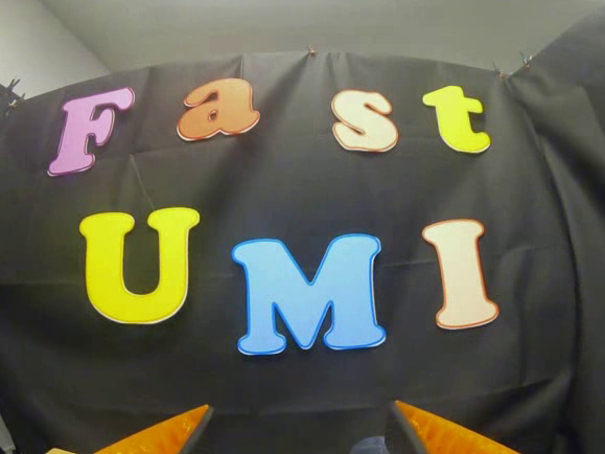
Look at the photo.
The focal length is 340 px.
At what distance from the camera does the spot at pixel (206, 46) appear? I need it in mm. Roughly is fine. 1679 millimetres
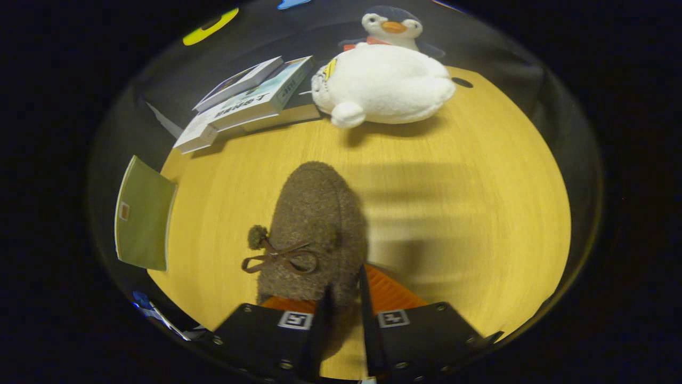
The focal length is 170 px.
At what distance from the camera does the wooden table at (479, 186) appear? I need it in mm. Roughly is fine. 162 millimetres
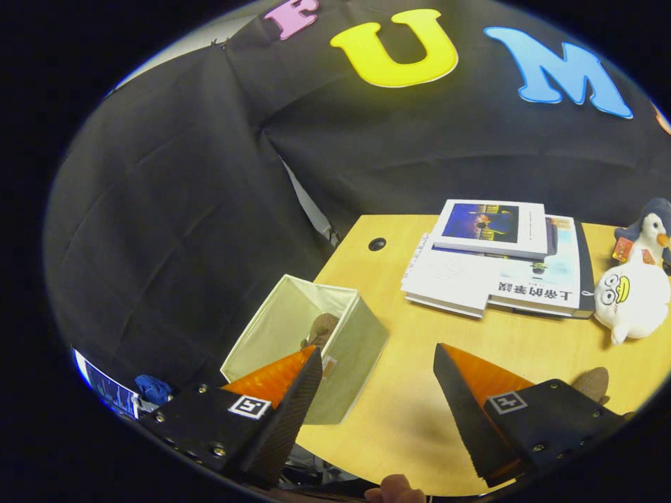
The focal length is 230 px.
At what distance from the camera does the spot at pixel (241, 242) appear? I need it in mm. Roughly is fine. 910 millimetres
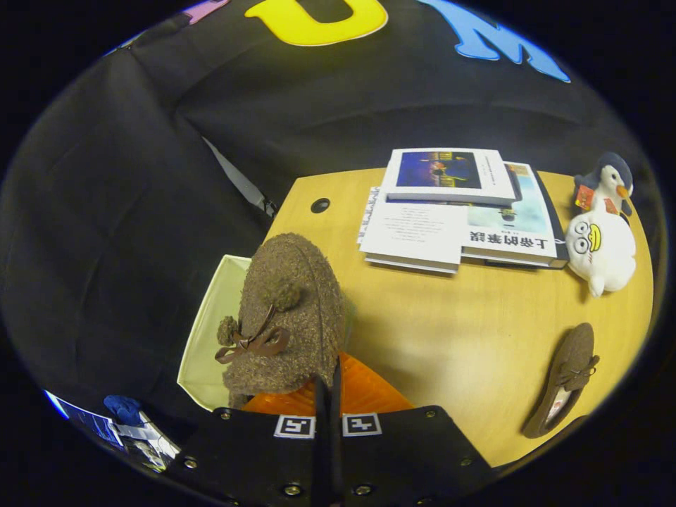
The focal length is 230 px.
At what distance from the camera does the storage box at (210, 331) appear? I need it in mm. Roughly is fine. 329 millimetres
